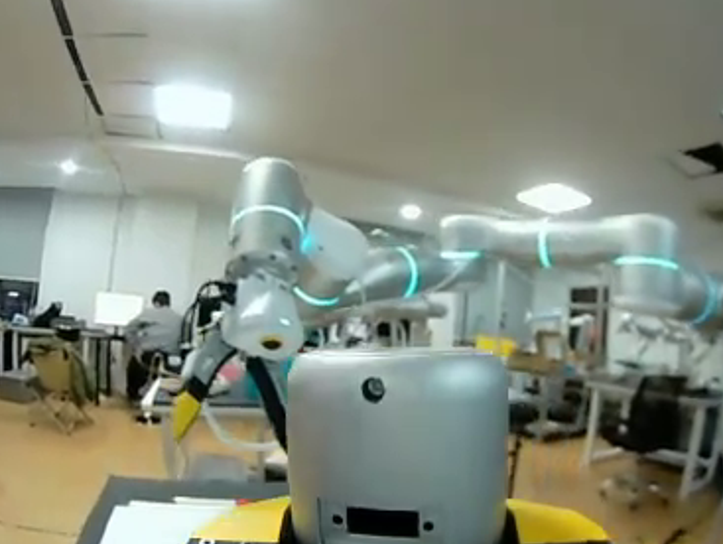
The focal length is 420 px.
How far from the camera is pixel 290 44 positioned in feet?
7.229

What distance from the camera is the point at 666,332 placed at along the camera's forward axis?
10.073 ft

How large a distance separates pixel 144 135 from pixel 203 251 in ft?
5.630

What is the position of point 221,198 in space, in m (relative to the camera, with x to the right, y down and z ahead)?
(-1.716, -0.929, 4.882)

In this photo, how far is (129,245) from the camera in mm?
4442

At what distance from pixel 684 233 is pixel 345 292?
4987mm

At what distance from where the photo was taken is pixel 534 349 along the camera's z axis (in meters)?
4.610

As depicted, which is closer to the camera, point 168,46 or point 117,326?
point 168,46

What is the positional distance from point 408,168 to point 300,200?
139.82 inches

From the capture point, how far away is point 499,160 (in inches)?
136.87

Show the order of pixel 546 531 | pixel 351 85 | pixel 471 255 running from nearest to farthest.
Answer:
pixel 546 531 → pixel 471 255 → pixel 351 85

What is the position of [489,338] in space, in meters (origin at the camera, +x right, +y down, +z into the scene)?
(1.549, 0.789, 4.855)

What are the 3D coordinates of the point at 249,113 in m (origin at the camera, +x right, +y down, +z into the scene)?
(-0.910, -1.277, 3.097)

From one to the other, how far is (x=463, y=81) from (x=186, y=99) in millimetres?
1996

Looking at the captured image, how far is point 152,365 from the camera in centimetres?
347.3

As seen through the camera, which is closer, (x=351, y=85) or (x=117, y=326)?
(x=351, y=85)

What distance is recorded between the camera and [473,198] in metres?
4.545

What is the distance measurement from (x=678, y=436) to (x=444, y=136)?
9.605 ft

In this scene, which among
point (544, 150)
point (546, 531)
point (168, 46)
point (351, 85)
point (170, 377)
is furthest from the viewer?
point (544, 150)

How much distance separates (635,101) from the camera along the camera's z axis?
209.7 centimetres

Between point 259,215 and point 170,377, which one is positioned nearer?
point 259,215

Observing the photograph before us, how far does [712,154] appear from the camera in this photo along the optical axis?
230.6 cm

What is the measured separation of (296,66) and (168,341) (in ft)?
8.429
